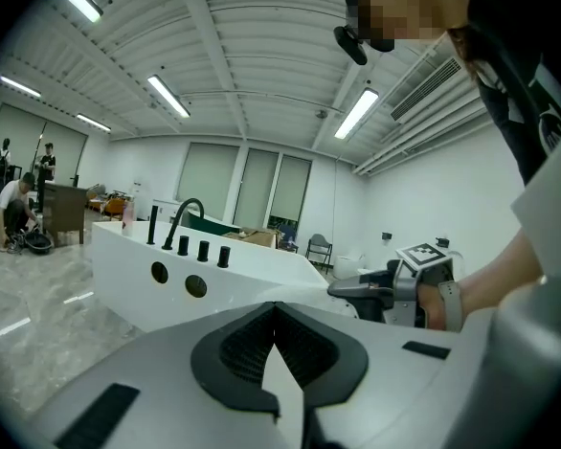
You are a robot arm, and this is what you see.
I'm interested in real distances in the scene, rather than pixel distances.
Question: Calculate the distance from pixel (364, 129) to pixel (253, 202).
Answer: 9.7 ft.

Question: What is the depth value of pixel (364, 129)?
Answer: 7.6 ft.

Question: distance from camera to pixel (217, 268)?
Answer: 1.8 ft.

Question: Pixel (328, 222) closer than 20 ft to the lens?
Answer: Yes.

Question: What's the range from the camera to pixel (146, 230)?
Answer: 2.5 ft.

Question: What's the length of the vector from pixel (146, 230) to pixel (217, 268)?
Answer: 2.4 ft.

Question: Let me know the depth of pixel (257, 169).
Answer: 11.9 ft.

